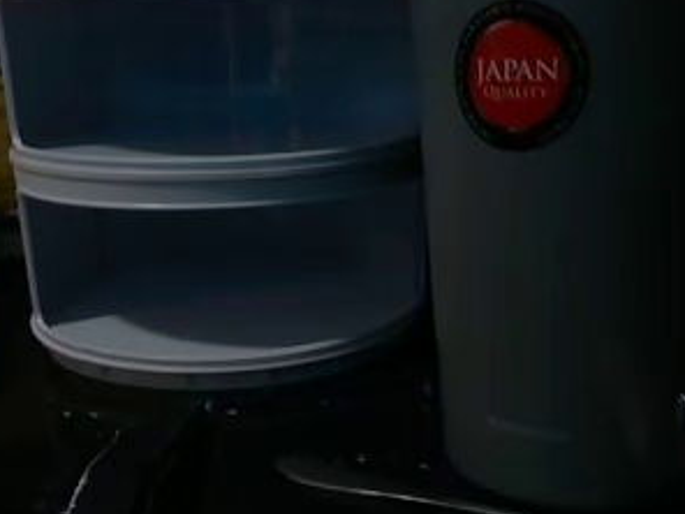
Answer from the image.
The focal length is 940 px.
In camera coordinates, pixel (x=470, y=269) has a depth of 0.33 metres.
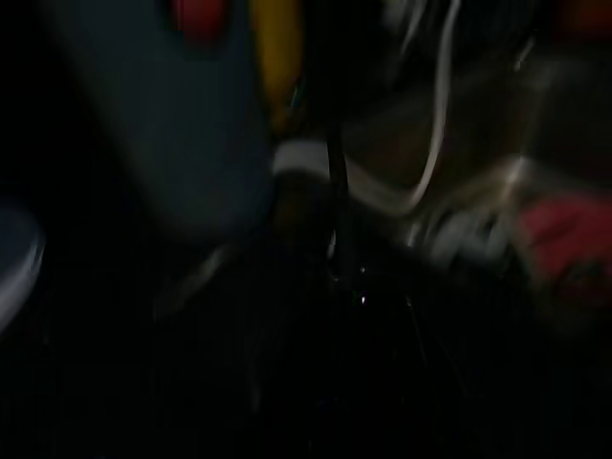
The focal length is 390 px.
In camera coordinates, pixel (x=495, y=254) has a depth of 0.53 metres.
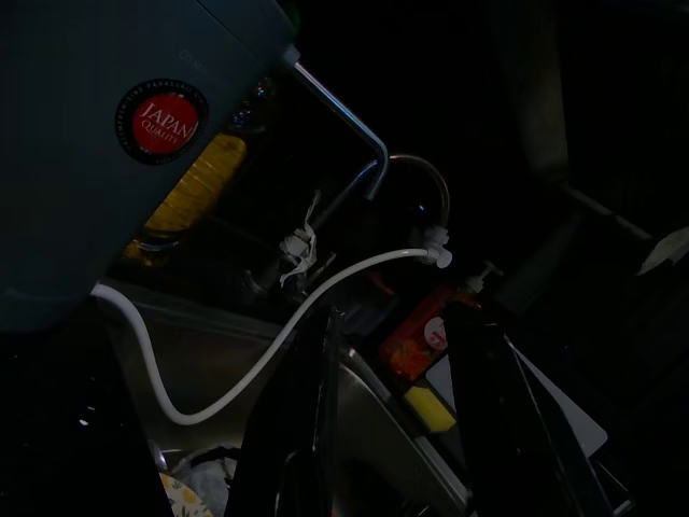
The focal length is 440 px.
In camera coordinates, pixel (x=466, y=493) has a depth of 0.64 metres.
